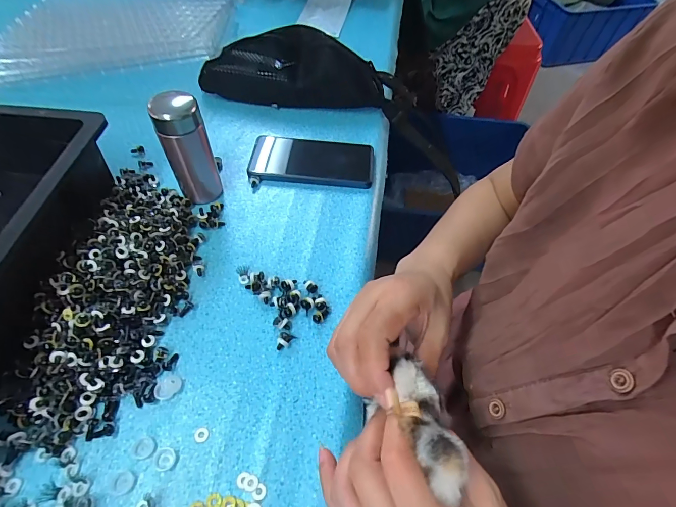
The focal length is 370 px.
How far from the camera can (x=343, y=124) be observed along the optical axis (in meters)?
0.575

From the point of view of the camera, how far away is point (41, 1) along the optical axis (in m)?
0.633

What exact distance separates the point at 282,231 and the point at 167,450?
0.248 meters

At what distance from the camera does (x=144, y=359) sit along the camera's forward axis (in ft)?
1.121

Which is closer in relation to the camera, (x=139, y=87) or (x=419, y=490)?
(x=419, y=490)

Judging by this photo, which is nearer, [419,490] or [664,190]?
[419,490]

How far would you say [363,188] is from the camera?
0.492 metres

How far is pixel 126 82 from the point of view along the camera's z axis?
0.549 metres

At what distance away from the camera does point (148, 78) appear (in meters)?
0.551

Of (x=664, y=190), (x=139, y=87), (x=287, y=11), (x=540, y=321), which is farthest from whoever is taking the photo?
(x=287, y=11)

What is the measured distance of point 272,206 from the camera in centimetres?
46.9

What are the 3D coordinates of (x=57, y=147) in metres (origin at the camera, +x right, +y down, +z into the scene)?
(-0.326, -0.124, 0.426)

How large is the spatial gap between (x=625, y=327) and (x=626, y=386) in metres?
0.032

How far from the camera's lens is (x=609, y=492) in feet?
0.664

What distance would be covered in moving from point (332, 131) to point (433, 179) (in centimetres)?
112.7

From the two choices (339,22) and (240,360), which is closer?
(240,360)

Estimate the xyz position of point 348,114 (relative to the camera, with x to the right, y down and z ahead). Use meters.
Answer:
(0.017, -0.224, 0.593)

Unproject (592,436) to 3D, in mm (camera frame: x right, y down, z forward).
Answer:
(144, 103, 207)

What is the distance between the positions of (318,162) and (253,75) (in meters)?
0.182

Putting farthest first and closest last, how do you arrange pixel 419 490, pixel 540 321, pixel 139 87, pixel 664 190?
pixel 139 87
pixel 540 321
pixel 664 190
pixel 419 490

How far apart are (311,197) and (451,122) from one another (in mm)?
1152

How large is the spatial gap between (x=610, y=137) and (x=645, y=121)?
2.2 cm

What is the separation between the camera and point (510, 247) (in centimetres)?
31.4
